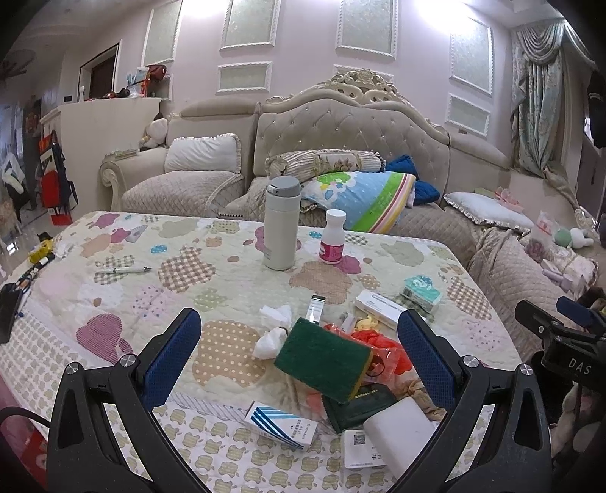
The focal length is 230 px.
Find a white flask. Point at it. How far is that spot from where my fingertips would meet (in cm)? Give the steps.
Where the fingertips would meet: at (299, 308), depth ≈ 13.1 cm
White flask: at (279, 224), depth ≈ 39.9 cm
Ahead = object depth - fingertip depth = 39.9 - 13.1 = 26.8 cm
Right of the fingertips ≈ -3.4 cm
Down from the fingertips ≈ -7.5 cm
Distance = sqrt(ahead^2 + right^2 + down^2) = sqrt(26.8^2 + (-3.4)^2 + (-7.5)^2) = 28.0 cm
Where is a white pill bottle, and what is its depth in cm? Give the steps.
Pixel: (333, 237)
Edges: (329, 264), (336, 209)
Size in the image = sqrt((336 - 329)^2 + (264 - 209)^2) = 55 px
Real size ≈ 11.2 cm
Depth = focal length * real size / size in the image = 230 * 11.2 / 55 = 46.8 cm
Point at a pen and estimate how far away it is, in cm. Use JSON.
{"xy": [123, 270], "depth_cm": 37.8}
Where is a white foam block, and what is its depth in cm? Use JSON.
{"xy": [402, 432], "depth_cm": 15.3}
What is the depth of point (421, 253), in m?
0.549
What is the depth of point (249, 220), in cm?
109.3
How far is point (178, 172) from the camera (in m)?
1.376
